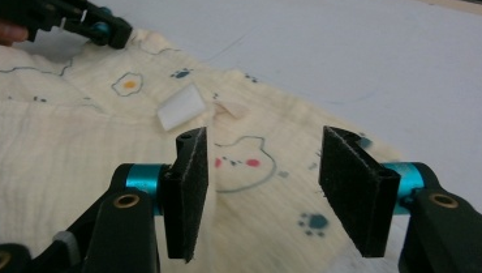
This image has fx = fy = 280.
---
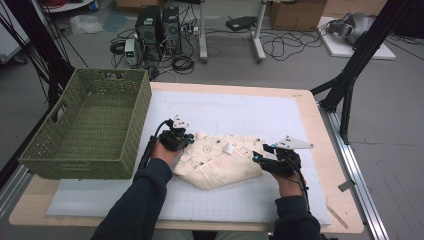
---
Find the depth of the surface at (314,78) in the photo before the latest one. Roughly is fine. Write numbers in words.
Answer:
nine inches
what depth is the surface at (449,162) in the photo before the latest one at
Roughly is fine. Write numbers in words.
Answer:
seven inches
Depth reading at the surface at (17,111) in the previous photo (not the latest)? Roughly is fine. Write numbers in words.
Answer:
eight inches
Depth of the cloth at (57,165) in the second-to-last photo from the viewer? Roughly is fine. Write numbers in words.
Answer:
seven inches
